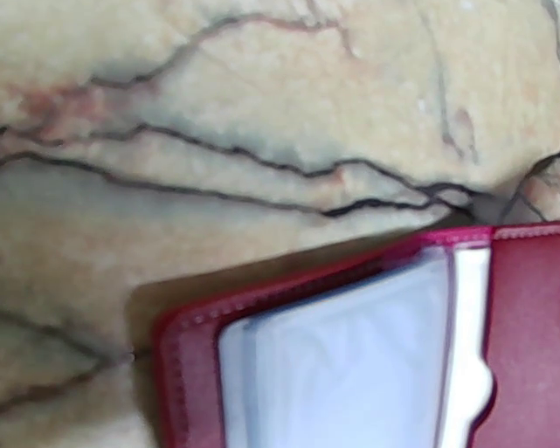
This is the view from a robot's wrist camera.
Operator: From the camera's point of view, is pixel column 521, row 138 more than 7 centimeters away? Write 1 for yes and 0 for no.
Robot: 1
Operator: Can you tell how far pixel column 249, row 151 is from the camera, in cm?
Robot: 11.2 centimeters
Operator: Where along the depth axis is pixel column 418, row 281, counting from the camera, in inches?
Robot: 5.2 inches
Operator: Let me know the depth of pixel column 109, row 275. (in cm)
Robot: 9.9 centimeters
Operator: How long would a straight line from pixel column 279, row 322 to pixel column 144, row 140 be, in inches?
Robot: 1.7 inches
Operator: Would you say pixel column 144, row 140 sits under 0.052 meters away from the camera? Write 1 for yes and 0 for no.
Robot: 0
